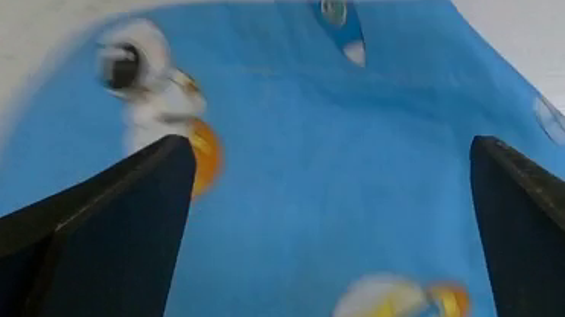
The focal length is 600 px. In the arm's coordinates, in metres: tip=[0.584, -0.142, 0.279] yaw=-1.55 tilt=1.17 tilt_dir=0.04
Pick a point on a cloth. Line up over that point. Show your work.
Cloth: pixel (332, 316)
Going straight down, the gripper lands at: (358, 210)
Offset right in the image ≈ -0.016 m
Offset up in the image ≈ -0.065 m
Image right, in the arm's axes = (cos(yaw), sin(yaw)) = (cos(-1.55), sin(-1.55)) = (0.021, -1.000)
Image up, in the arm's axes = (-sin(yaw), cos(yaw)) = (1.000, 0.021)
Move = offset right × image right + offset up × image up = -0.016 × (0.021, -1.000) + (-0.065) × (1.000, 0.021) = (-0.065, 0.015) m
Goal = tip + move = (0.584, -0.142) + (-0.065, 0.015) = (0.519, -0.127) m
Length of the move = √((-0.065)² + 0.015²) = 0.067 m
Lined up before moving (within 0.02 m)? 0.067 ≥ 0.02, so no
